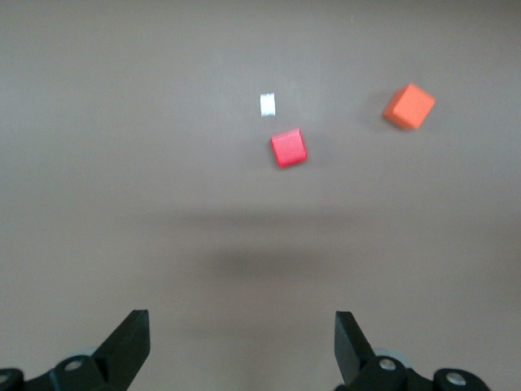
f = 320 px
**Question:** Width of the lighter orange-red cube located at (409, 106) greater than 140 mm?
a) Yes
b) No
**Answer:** b)

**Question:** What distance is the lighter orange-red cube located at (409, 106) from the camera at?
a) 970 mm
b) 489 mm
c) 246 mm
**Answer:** b)

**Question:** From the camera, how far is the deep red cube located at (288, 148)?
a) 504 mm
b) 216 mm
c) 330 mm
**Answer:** a)

